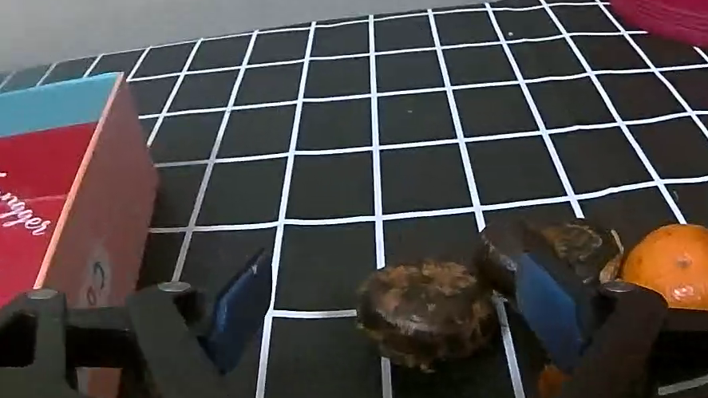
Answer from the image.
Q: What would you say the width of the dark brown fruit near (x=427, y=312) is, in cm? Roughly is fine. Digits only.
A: 4
